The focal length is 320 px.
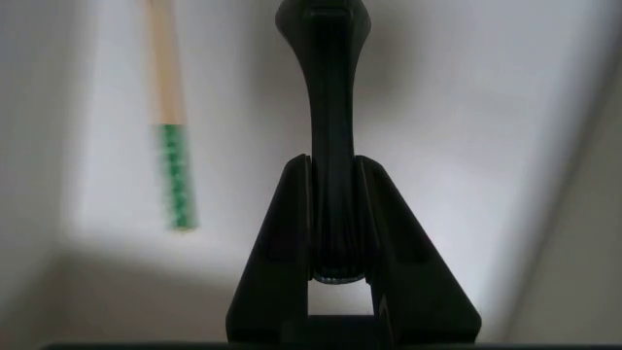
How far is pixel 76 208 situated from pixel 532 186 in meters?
0.33

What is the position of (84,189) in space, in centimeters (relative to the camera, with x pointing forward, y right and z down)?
(23.8, -17.1, 1.1)

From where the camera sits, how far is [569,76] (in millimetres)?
183

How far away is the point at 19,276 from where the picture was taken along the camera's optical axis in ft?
0.69

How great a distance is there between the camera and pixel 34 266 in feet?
0.72

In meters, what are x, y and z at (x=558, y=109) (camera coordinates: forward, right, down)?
(0.189, 0.149, -0.039)

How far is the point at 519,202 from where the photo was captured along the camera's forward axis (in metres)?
0.21

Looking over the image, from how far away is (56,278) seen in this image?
0.24 metres

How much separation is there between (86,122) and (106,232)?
83mm

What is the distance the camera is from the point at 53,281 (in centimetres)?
23.9

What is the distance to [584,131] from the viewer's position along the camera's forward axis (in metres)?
0.19

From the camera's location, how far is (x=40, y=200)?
0.694 ft

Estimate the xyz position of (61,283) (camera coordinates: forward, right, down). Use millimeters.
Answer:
(246, -193, 85)

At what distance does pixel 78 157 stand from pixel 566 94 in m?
0.33

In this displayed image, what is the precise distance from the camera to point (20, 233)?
0.20m
